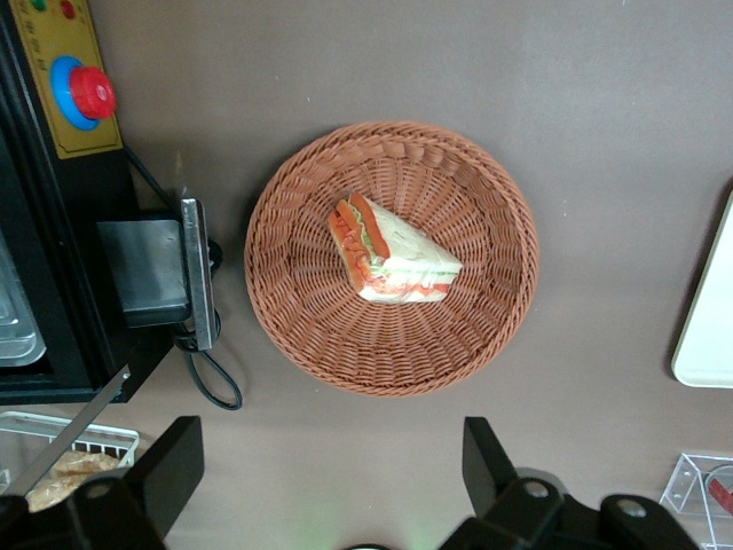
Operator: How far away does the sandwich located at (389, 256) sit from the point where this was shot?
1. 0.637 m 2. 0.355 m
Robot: 2.
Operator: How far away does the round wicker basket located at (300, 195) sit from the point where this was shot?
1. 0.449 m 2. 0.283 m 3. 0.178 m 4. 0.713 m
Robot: 1.
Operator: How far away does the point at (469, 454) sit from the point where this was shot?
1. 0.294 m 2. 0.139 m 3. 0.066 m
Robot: 2.
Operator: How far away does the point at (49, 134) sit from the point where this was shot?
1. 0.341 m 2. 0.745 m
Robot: 1.
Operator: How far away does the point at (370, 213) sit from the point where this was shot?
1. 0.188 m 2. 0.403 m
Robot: 2.
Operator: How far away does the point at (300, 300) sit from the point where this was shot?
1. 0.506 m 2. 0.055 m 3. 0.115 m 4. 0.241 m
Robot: 1.
